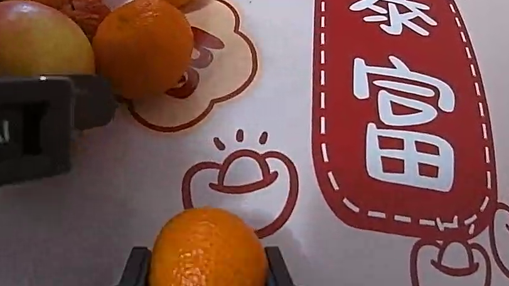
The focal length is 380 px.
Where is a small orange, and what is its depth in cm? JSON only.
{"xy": [208, 259], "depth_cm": 9.6}
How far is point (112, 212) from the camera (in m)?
0.148
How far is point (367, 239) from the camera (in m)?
0.134
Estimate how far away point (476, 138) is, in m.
0.149
